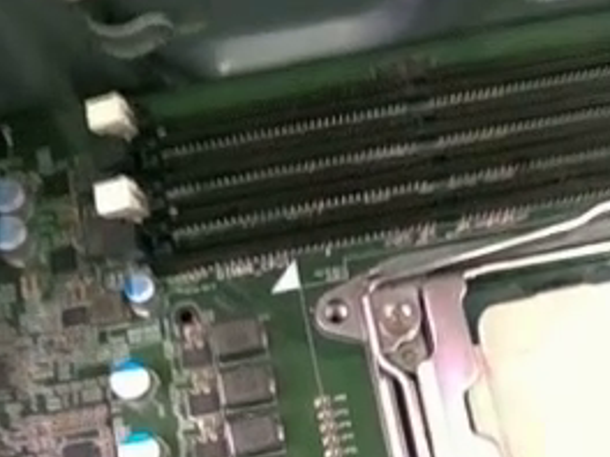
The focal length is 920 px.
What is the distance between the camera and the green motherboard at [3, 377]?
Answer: 198 mm.
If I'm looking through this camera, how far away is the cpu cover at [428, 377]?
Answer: 188 mm.
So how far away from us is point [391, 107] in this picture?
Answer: 216 mm.
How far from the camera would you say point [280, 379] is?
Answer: 195 mm.
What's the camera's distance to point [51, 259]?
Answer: 207 mm.
